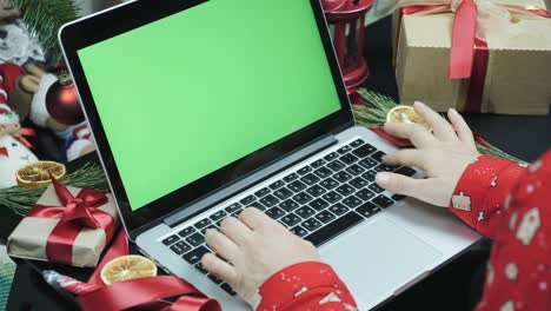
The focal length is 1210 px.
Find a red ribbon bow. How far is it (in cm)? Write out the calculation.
Position in the image: (73, 219)
Edges: (46, 247), (103, 192)
Size in pixels = √((103 − 46)² + (247 − 192)²) = 79 px
Actual size ≈ 8.1 cm
Depth = focal length × actual size / size in pixels = 1210 × 8.1 / 79 = 124.1 cm
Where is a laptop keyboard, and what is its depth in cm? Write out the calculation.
Position in the image: (305, 200)
Edges: (173, 250), (409, 167)
Size in pixels = √((409 − 173)² + (250 − 167)²) = 250 px
Actual size ≈ 26.7 cm
Depth = focal length × actual size / size in pixels = 1210 × 26.7 / 250 = 129.2 cm
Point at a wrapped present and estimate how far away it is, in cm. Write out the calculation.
Position in the image: (66, 226)
Edges: (7, 245), (115, 211)
Size in pixels = √((115 − 7)² + (245 − 211)²) = 113 px
Actual size ≈ 11.6 cm
Depth = focal length × actual size / size in pixels = 1210 × 11.6 / 113 = 124.2 cm
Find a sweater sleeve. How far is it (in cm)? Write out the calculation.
Position in the image: (485, 192)
Edges: (469, 224), (502, 159)
Size in pixels = √((502 − 469)² + (224 − 159)²) = 73 px
Actual size ≈ 7.5 cm
Depth = focal length × actual size / size in pixels = 1210 × 7.5 / 73 = 124.3 cm
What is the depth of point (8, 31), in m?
1.606
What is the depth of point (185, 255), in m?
1.217
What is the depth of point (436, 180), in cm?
126.6
